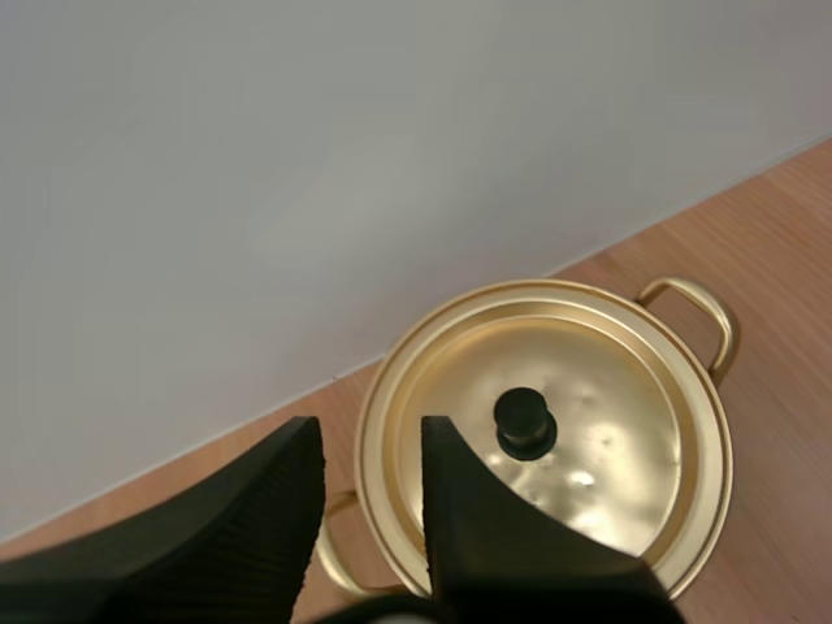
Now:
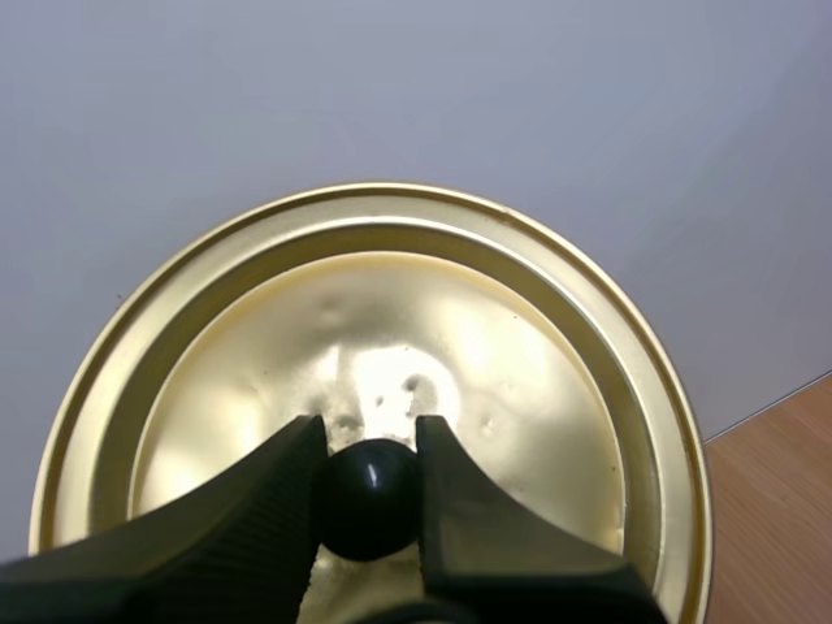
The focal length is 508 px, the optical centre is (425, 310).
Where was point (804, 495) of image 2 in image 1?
out of view
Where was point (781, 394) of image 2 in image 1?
out of view
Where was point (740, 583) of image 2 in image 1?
[784, 320]
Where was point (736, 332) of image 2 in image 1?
out of view
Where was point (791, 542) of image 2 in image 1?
out of view
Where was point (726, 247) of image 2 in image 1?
out of view
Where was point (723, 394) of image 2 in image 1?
[802, 77]
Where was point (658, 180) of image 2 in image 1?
out of view
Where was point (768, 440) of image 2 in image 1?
out of view
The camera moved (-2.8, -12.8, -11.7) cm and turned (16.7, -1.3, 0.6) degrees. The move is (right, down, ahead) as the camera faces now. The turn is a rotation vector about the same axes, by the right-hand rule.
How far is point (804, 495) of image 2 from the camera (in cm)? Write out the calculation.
Same point in image 1: out of view, so can't triangulate
Depth by eye ≈ 43.0 cm
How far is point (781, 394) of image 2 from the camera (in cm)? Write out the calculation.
Same point in image 1: out of view, so can't triangulate
Depth by eye ≈ 49.5 cm
